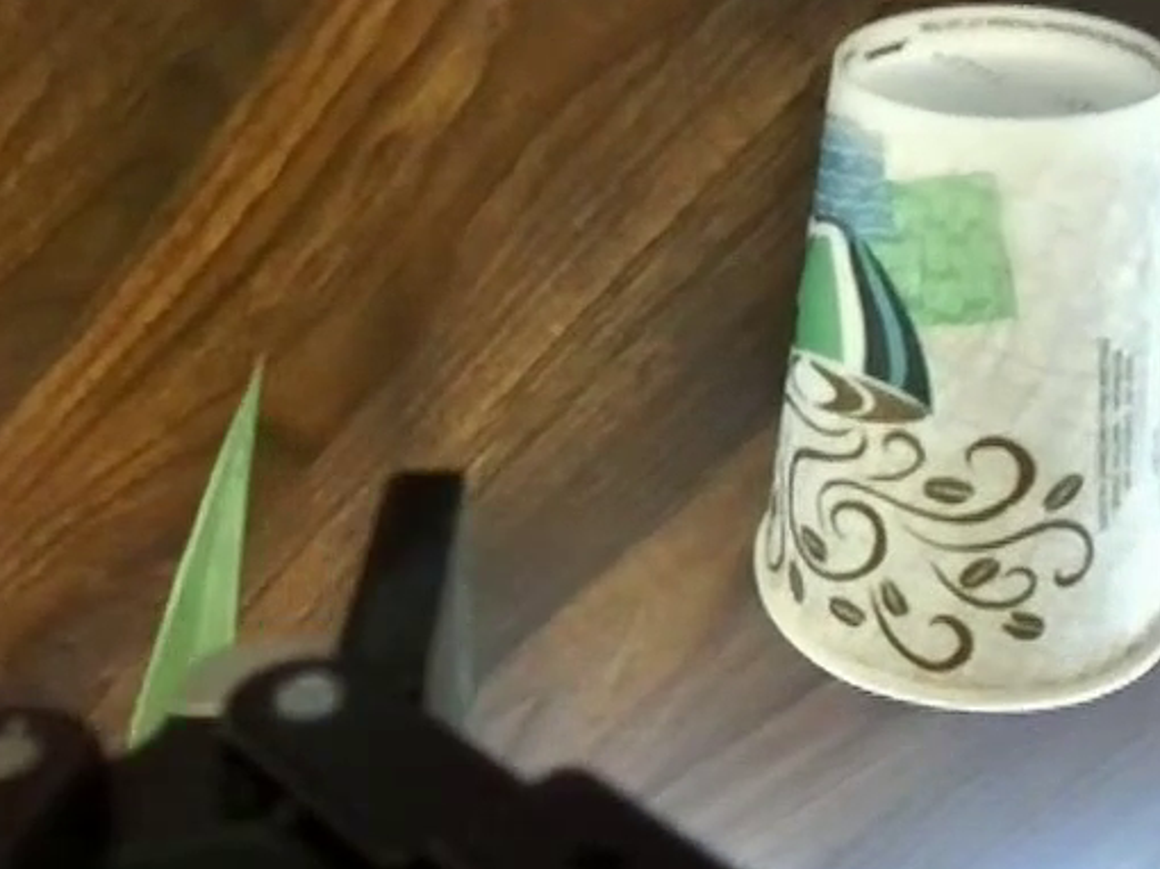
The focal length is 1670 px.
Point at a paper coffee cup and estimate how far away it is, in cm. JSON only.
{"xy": [988, 360], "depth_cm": 29.1}
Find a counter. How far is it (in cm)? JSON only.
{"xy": [42, 55], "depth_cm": 33.6}
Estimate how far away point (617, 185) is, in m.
0.352
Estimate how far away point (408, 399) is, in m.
0.388
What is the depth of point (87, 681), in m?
0.452
